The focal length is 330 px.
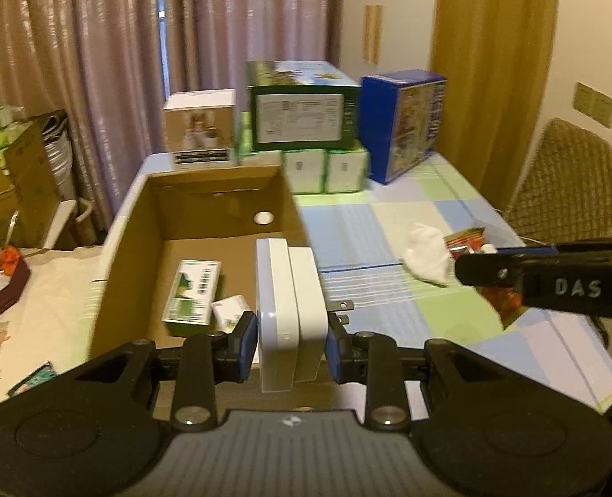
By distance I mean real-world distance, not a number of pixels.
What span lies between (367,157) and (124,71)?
135.3 centimetres

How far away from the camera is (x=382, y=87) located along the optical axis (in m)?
0.604

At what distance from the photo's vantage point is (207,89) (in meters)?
1.432

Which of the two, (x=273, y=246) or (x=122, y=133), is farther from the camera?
(x=122, y=133)

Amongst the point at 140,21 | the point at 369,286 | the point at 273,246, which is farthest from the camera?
the point at 140,21

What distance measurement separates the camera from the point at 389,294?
0.488m

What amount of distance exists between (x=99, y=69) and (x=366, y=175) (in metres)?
1.402

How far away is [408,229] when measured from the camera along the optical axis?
608 millimetres

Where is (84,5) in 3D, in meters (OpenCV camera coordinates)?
(-1.006, -1.111, 0.964)

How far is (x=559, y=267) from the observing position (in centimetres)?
9.2

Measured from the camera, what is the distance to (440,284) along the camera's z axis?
503 mm

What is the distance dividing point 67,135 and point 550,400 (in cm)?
182.0

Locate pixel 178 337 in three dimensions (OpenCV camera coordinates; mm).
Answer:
(-162, 116, 397)

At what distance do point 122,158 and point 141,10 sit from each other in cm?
78.0

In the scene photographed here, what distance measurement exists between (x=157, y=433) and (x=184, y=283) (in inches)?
15.83

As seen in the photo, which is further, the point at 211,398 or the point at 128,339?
the point at 128,339

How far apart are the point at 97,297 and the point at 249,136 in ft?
1.299

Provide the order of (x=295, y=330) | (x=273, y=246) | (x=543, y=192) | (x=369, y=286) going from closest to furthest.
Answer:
(x=295, y=330) → (x=273, y=246) → (x=369, y=286) → (x=543, y=192)

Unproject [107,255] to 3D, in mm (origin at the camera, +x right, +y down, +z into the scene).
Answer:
(-340, 15, 504)

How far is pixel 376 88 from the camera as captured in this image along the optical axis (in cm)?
61.4

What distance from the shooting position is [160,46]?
3.996 ft

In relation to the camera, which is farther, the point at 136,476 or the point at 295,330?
the point at 295,330

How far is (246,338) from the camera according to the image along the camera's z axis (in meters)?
0.115
